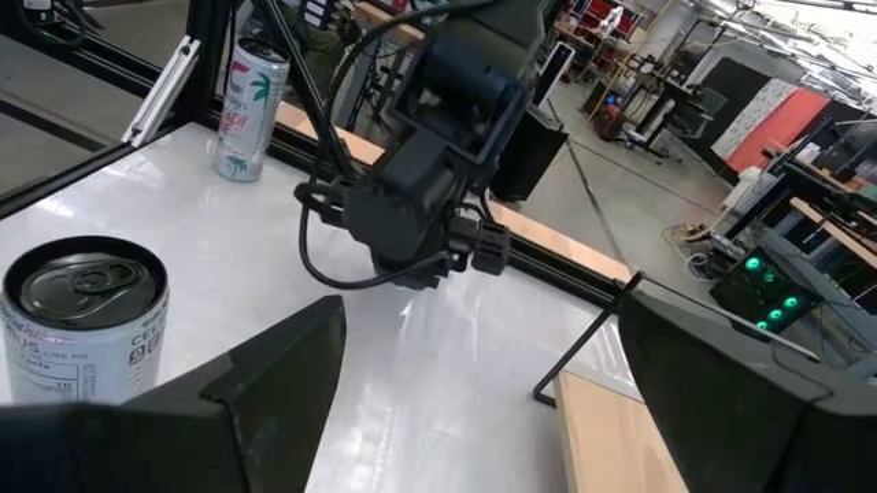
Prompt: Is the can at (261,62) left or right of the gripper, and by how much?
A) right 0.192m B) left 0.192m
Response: B)

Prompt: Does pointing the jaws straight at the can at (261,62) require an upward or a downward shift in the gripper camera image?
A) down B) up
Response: B)

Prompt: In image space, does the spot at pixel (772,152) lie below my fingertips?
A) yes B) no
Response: B)

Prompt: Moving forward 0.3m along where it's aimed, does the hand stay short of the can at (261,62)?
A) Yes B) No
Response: A)

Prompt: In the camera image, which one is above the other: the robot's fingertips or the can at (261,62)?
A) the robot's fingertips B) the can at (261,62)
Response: B)

